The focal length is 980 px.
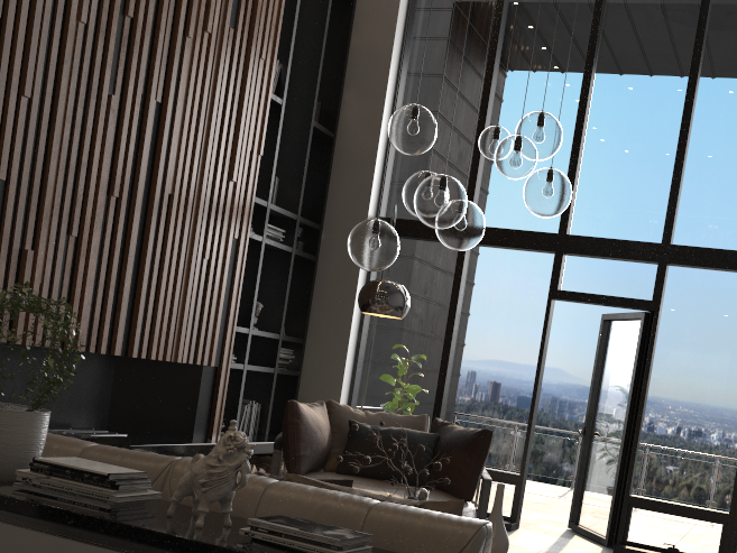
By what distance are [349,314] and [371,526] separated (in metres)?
6.18

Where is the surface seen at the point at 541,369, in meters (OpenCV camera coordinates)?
(1.45, 0.78, 8.18)

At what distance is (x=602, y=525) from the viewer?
802 centimetres

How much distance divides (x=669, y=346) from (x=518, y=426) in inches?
55.9

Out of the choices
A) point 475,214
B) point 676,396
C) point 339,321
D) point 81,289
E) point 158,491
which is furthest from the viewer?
point 339,321

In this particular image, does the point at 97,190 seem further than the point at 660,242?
No

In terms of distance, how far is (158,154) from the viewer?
6.48m

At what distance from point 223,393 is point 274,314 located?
4.08 ft

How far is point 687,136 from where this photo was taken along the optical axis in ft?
26.2

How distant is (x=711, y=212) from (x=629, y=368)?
4.63 feet

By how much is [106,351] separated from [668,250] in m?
4.43

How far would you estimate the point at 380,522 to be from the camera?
259cm

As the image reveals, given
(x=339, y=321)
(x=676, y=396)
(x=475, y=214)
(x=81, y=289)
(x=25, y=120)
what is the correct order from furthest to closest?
(x=339, y=321) > (x=676, y=396) > (x=81, y=289) > (x=25, y=120) > (x=475, y=214)

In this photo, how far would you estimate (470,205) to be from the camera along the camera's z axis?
4613 mm

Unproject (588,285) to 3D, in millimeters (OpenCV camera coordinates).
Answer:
(1840, 76, 8210)

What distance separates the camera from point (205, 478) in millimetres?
2481

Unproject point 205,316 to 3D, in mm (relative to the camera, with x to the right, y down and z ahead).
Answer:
(-1158, 297, 7107)

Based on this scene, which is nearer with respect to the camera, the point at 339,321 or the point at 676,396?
the point at 676,396

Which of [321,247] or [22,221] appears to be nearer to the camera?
[22,221]

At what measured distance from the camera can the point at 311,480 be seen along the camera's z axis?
2.91 metres

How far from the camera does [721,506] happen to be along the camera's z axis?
24.6ft

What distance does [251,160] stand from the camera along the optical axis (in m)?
7.50

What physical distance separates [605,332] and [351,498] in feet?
21.0
